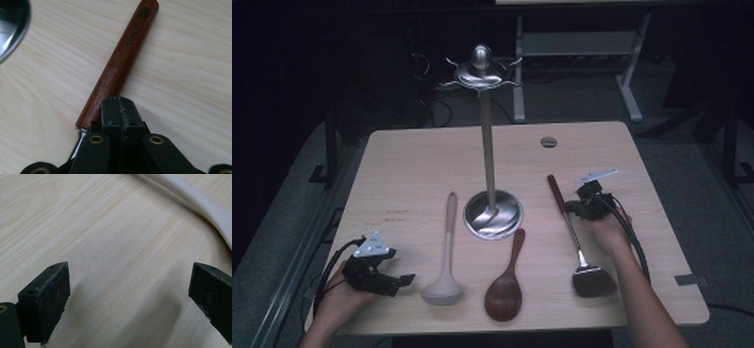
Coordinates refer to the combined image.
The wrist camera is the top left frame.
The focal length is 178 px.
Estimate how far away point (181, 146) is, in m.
0.11
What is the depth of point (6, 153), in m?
0.12
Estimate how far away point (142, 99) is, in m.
0.13
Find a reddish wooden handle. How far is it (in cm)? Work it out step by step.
Location: (121, 64)
Opposite edges: (109, 59), (130, 70)
Size in pixels = sqrt((130 - 109)**2 + (70 - 59)**2) = 24 px
True size ~ 1.8 cm
Depth = focal length * true size / size in pixels = 178 * 1.8 / 24 = 13.4 cm
